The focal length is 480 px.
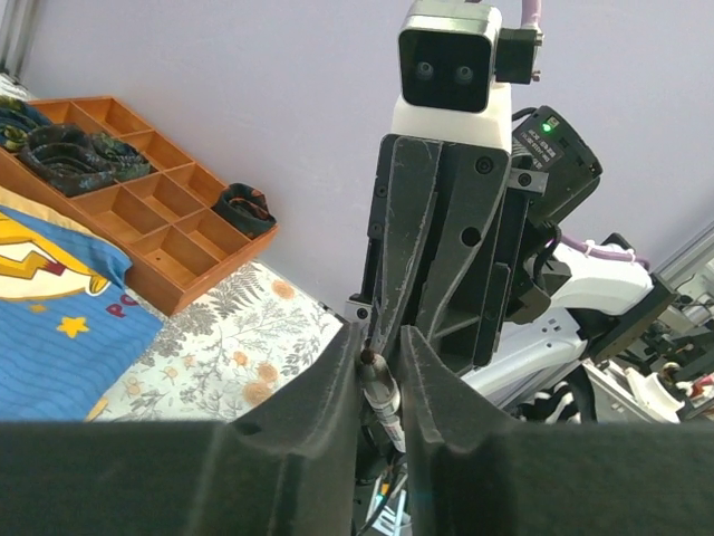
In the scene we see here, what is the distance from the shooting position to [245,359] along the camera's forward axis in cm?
62.5

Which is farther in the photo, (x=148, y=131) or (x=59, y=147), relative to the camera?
(x=148, y=131)

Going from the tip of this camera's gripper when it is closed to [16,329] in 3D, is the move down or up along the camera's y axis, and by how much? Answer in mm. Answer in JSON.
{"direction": "down", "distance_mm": 39}

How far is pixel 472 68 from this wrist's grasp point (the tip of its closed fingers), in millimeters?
131

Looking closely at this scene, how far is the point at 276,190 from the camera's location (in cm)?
81.1

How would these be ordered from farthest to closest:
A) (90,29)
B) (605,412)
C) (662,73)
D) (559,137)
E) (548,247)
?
(605,412)
(90,29)
(662,73)
(548,247)
(559,137)

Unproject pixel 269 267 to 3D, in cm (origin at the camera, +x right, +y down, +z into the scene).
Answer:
(-14.2, -0.1, 80.2)

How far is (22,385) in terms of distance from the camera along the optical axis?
43.9cm

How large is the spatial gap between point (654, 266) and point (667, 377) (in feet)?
2.54

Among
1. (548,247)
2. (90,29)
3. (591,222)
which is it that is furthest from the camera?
(90,29)

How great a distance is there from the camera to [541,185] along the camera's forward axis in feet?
0.70

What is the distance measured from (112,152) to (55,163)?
6.7cm

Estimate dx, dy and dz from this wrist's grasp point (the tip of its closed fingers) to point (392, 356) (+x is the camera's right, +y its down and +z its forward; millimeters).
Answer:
(4, 11, 20)

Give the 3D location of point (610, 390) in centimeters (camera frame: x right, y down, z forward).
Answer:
(62.5, 30.1, 113.1)

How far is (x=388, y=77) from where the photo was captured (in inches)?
27.57

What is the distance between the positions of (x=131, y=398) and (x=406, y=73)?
1.431ft

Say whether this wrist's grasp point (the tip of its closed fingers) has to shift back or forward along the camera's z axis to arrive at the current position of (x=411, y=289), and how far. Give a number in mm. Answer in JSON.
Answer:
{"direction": "forward", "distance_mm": 37}

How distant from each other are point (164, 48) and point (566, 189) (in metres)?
0.70

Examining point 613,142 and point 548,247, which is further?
point 613,142

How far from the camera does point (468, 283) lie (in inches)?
8.56

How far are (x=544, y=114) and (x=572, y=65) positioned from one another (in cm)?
43.3

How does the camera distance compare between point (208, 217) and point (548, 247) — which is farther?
point (208, 217)

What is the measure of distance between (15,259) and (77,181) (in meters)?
0.12

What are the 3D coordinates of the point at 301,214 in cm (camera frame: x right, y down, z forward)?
(-9.1, -8.9, 81.9)

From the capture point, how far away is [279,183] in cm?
80.5

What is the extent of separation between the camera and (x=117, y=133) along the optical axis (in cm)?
81.0

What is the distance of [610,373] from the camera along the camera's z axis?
4.030 ft
